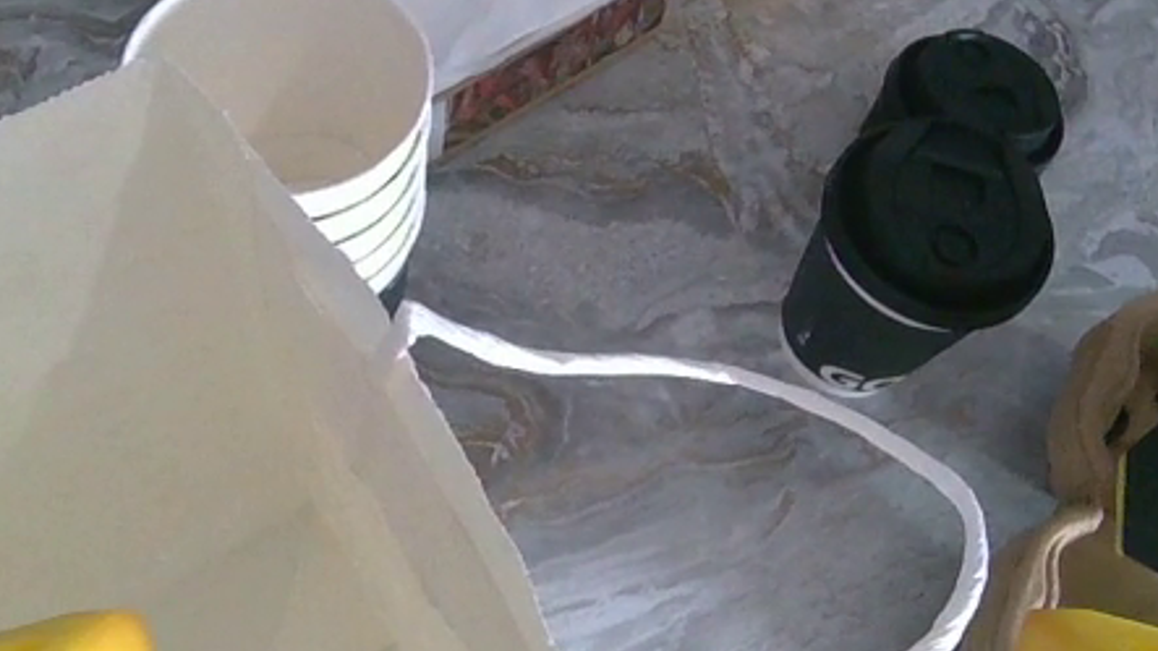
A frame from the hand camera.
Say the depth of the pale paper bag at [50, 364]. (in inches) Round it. 9 inches
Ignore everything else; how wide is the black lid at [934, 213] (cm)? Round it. 9 centimeters
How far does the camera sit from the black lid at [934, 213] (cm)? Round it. 37 centimeters
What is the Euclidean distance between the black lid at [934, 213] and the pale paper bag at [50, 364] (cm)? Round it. 29 centimeters
